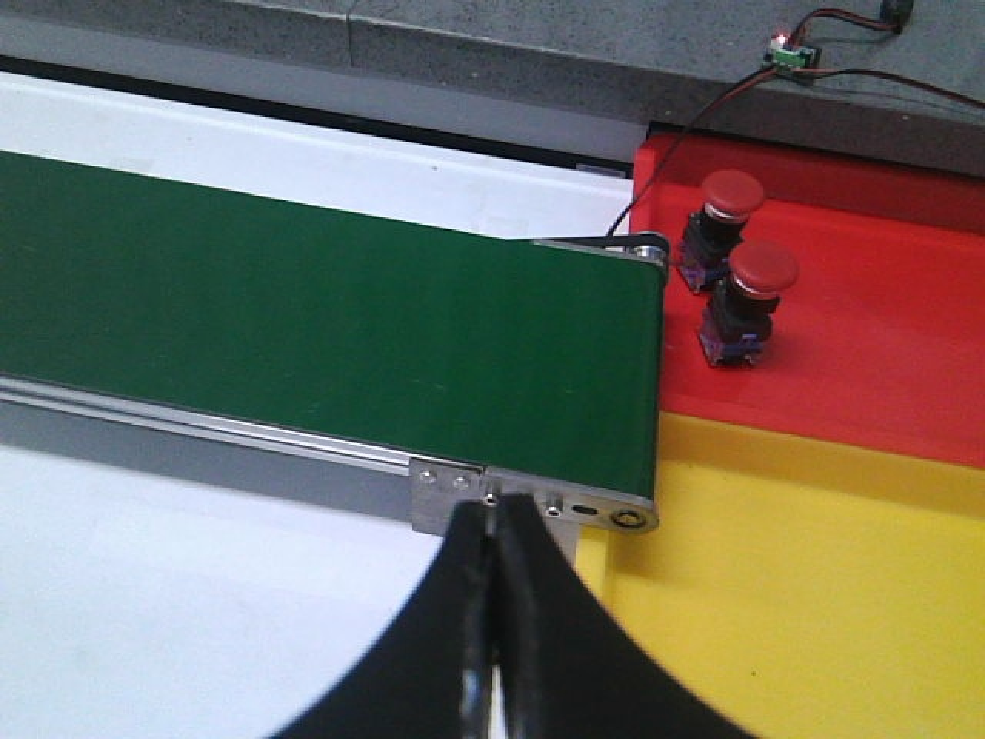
[request] Tell me the sideways distance I'd have to cover to line up with the yellow tray at 801,570.
[reply] 15.6 cm right
[request] Seen from my wrist camera, is the yellow tray at 801,570 above or below my line, and how far?
[reply] 17.1 cm down
[request] How far forward is the yellow tray at 801,570, measured from the fingertips along where the gripper points?
[reply] 23.0 cm
